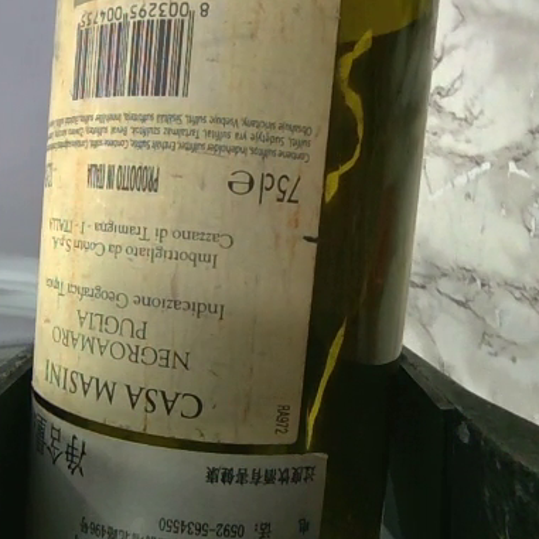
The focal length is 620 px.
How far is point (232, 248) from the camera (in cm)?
9.2
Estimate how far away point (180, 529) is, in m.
0.10
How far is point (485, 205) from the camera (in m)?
0.40
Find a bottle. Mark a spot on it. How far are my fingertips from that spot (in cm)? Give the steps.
Where the fingertips would meet: at (220, 353), depth ≈ 14.9 cm
Bottle: at (245, 38), depth ≈ 9.0 cm
Ahead = object depth - fingertip depth = 9.0 - 14.9 = -5.9 cm
Right of the fingertips ≈ 0.6 cm
Down from the fingertips ≈ -5.4 cm
Straight-line distance = sqrt(ahead^2 + right^2 + down^2) = sqrt((-5.9)^2 + 0.6^2 + (-5.4)^2) = 8.0 cm
